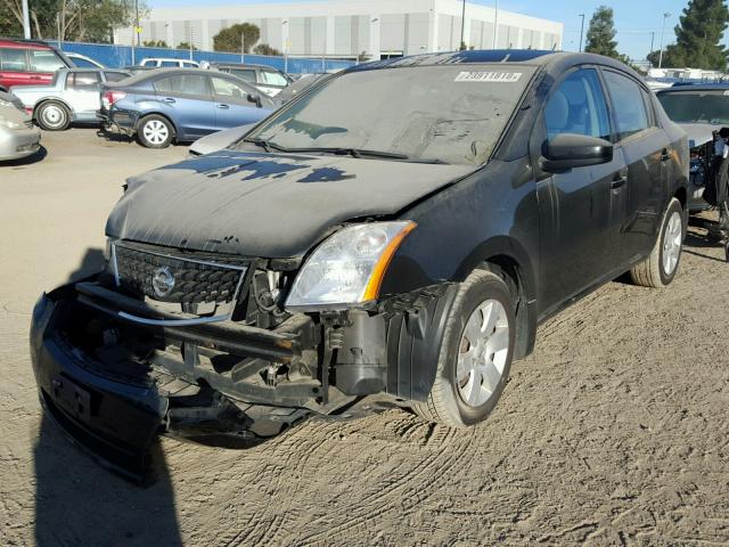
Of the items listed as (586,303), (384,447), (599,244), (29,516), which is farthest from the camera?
(586,303)

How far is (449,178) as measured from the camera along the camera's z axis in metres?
3.17

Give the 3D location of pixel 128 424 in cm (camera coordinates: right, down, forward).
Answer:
(-92, 59, 269)

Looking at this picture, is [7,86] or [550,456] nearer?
[550,456]

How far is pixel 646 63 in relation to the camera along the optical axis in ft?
236

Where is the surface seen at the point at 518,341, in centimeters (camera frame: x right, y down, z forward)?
(81, 36, 362)

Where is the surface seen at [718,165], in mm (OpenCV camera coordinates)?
(3305, -1006, 6445)

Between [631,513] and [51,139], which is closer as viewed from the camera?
[631,513]

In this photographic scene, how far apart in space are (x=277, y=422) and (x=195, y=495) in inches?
20.5

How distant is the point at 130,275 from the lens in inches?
120

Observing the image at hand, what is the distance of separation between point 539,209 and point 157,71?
13384mm

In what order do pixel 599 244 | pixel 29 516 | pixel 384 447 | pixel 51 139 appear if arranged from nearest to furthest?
pixel 29 516 < pixel 384 447 < pixel 599 244 < pixel 51 139

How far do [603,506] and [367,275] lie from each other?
1.33 meters

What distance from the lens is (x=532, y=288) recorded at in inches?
140

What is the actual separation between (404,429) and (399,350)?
74 centimetres

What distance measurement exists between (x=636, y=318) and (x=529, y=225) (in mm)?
1928

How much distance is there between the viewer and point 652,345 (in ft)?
14.5

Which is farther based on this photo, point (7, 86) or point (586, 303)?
point (7, 86)

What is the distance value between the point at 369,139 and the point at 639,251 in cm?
228

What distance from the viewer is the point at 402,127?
150 inches

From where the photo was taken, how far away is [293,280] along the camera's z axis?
8.77 ft

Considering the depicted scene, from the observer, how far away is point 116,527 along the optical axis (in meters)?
2.65

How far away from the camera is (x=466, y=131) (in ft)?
11.9
